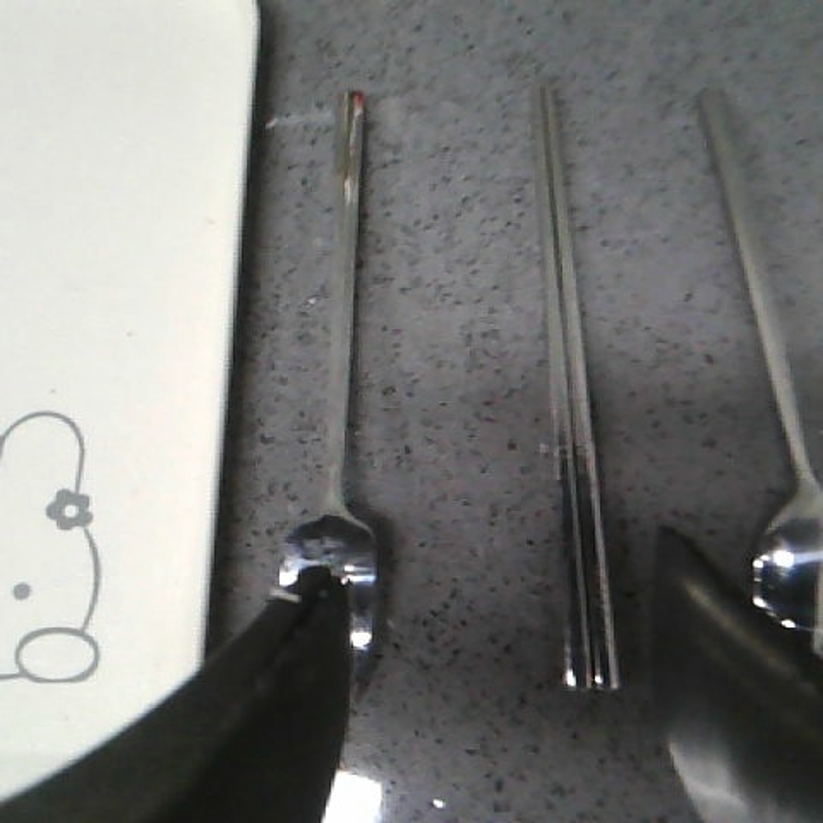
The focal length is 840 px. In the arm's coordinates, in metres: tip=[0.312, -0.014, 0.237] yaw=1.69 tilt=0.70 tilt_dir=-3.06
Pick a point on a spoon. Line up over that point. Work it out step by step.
Spoon: pixel (815, 578)
Where the gripper would land: (494, 658)
Offset right in the picture: about 0.090 m
Offset up in the picture: about 0.019 m
Picture right, in the arm's axes = (cos(yaw), sin(yaw)) = (cos(1.69), sin(1.69)) = (-0.119, 0.993)
Picture up, in the arm's axes = (-sin(yaw), cos(yaw)) = (-0.993, -0.119)
Move = offset right * picture right + offset up * picture up = 0.090 * (-0.119, 0.993) + 0.019 * (-0.993, -0.119) = (-0.030, 0.087) m
New position = tip + move = (0.312, -0.014) + (-0.030, 0.087) = (0.282, 0.073) m
Distance to move = sqrt((-0.030)^2 + 0.087^2) = 0.092 m
Lined up before moving (within 0.02 m)? 0.092 >= 0.02, so no
